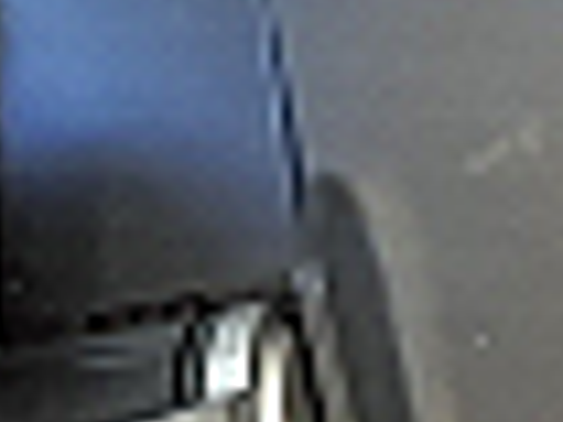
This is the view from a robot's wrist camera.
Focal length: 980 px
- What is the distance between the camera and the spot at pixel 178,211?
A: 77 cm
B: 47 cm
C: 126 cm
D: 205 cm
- B
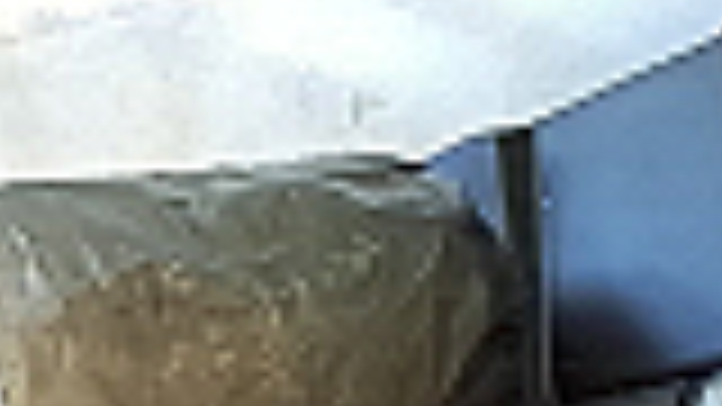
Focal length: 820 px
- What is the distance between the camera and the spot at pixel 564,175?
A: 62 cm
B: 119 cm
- A
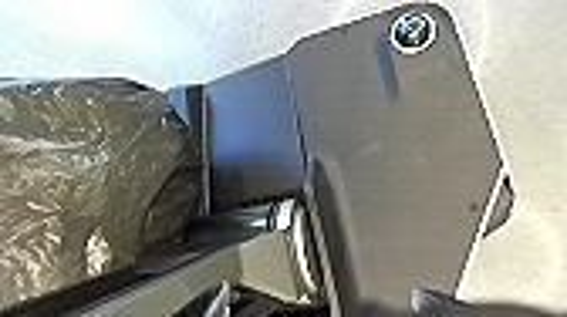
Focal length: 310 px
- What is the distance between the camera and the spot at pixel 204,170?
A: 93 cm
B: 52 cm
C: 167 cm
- B
